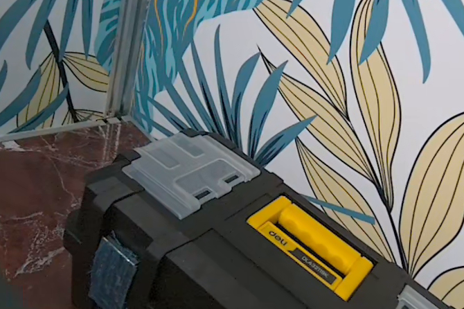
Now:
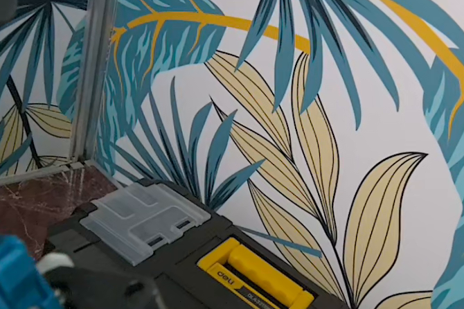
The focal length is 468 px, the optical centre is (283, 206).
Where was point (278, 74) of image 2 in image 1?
[335, 20]
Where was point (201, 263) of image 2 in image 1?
[252, 221]
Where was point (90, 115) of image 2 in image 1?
[128, 68]
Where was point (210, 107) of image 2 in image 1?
[257, 58]
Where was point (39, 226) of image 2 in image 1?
[76, 180]
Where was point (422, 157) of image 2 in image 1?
out of view
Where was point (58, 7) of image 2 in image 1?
out of view
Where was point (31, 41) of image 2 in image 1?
out of view
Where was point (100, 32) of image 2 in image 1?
out of view
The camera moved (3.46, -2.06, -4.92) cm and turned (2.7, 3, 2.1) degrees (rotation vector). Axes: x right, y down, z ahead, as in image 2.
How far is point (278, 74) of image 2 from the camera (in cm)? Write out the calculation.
Match in image 1: (335, 20)
Lens distortion: small, but non-square pixels can throw off triangulation
Estimated depth ≈ 64.7 cm
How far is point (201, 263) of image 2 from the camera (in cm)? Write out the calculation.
Match in image 1: (252, 221)
Lens distortion: small
With the camera's turn undone = (252, 221) rotated by (-2.7, -3, -2.1) degrees = (228, 245)
Disparity in x = 228 - 201 = 27 px
Pixels from centre = 228 - 283 = -55 px
Depth = (focal length * move right - pixels from centre * move ahead) / disparity = (468 * 3.46 - (-55) * (-4.92)) / 27 = (1619.28 - 270.6) / 27 = 1348.68 / 27 = 50.0 cm
